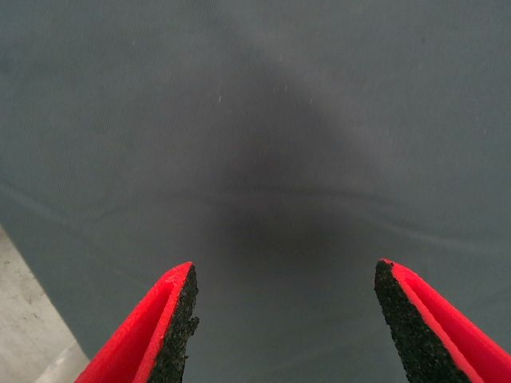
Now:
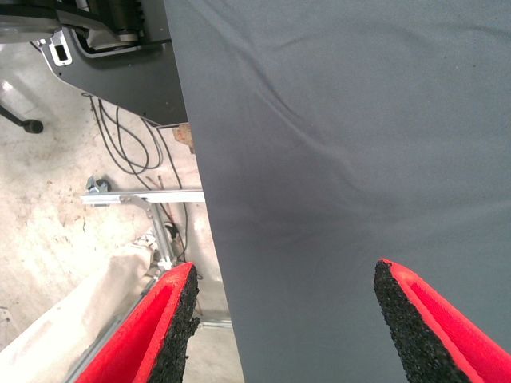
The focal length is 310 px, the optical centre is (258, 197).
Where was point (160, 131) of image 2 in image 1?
hidden
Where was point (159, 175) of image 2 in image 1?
hidden
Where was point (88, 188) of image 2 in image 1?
hidden
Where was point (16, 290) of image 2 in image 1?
out of view
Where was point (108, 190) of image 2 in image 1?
hidden
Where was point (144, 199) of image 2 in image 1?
hidden
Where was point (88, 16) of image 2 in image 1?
out of view
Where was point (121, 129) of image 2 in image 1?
hidden
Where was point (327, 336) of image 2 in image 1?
out of view
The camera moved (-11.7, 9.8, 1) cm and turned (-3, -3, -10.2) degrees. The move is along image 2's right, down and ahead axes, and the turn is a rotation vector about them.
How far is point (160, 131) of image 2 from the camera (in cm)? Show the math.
Match in image 1: hidden, so can't triangulate
Depth by eye ≈ 127.3 cm
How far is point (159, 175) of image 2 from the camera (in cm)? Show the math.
Match in image 1: hidden, so can't triangulate
Depth by eye ≈ 136.6 cm
